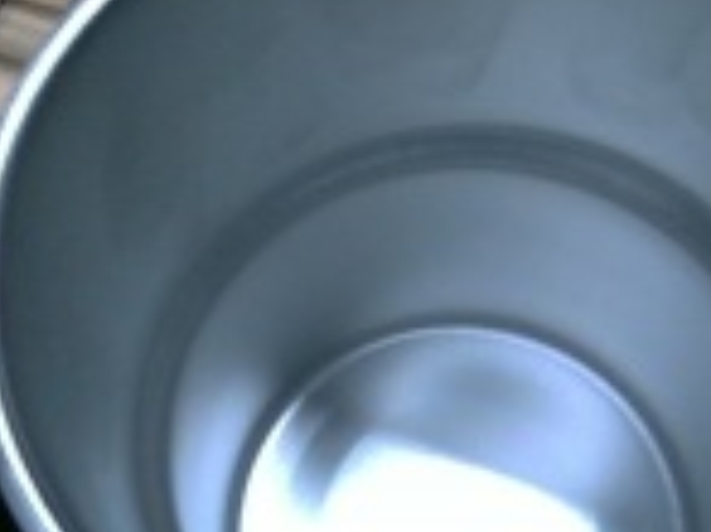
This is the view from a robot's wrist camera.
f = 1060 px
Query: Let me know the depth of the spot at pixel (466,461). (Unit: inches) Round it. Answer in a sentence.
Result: I'd estimate 5 in.
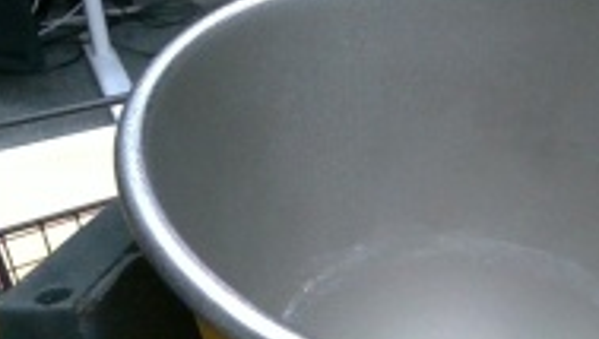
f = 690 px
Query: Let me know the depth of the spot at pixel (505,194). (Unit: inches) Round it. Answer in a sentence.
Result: I'd estimate 4 in.
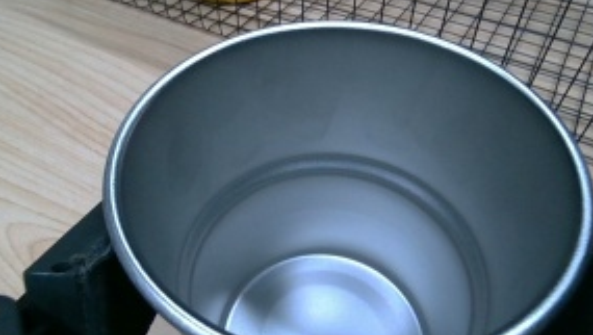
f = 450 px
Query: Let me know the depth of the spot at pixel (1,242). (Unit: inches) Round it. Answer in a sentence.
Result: I'd estimate 7 in.
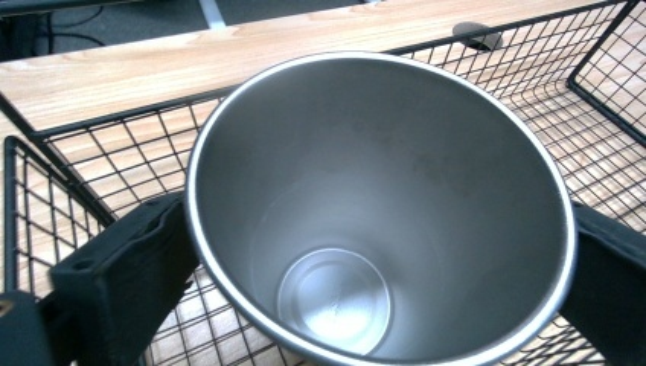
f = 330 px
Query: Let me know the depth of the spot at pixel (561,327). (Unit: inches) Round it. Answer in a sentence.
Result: I'd estimate 7 in.
